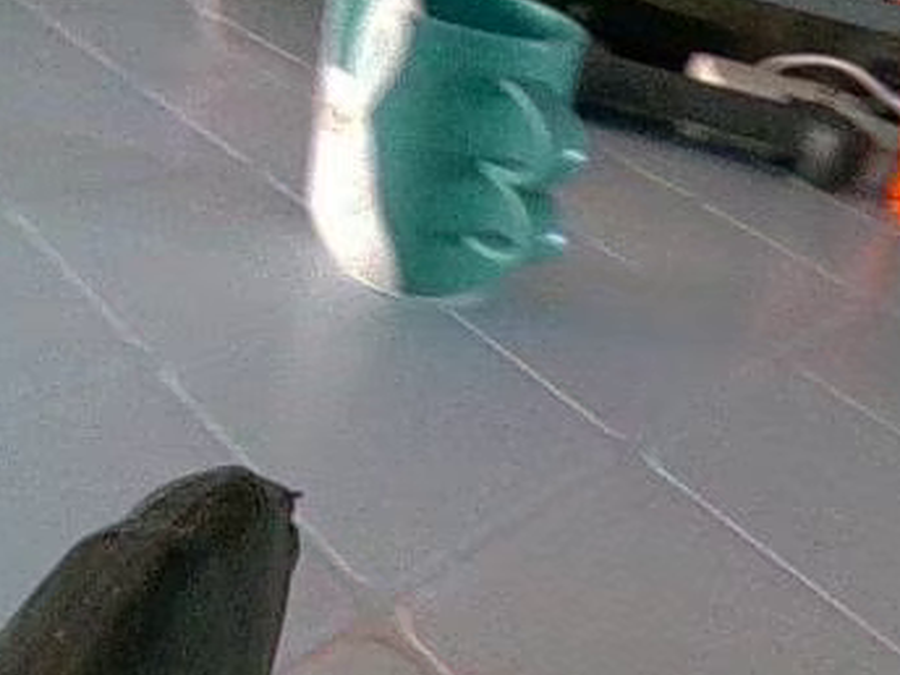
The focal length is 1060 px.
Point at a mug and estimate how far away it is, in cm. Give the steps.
Location: (435, 129)
Edge pixels: (311, 114), (584, 143)
Apparent size = √((584 − 311)² + (143 − 114)²) = 275 px
Real size ≈ 9.2 cm
Distance from the camera = focal length × real size ÷ apparent size = 1060 × 9.2 ÷ 275 = 35.5 cm
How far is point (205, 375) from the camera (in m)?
0.30
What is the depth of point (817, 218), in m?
0.57
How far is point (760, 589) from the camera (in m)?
0.28
